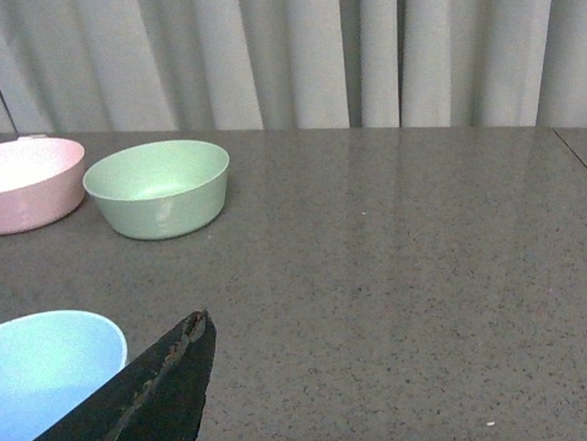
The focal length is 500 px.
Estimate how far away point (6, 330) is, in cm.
20.5
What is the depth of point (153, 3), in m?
0.568
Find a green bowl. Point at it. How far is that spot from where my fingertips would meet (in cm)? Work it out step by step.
Where the fingertips would meet: at (402, 321), depth ≈ 10.0 cm
Green bowl: at (155, 187), depth ≈ 47.5 cm
Ahead = object depth - fingertip depth = 47.5 - 10.0 = 37.5 cm
Right of the fingertips ≈ -20.4 cm
Down from the fingertips ≈ -4.3 cm
Straight-line distance = √(ahead² + right² + down²) = √(37.5² + (-20.4)² + (-4.3)²) = 42.9 cm
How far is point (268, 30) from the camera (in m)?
0.593
